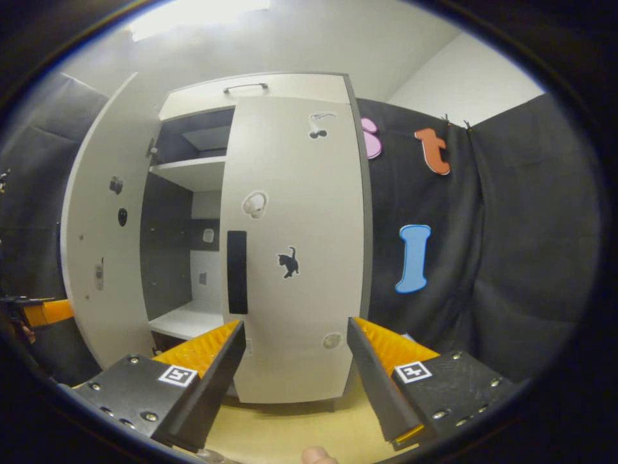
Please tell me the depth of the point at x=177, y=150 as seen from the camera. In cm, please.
Approx. 46.1 cm
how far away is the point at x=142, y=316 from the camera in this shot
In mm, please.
Approx. 308 mm
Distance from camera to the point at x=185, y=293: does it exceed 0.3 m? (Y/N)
Y
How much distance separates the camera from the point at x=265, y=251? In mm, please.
Approx. 336 mm
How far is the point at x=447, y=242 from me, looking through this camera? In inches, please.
Approx. 30.4 in
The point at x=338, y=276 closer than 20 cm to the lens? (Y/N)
N
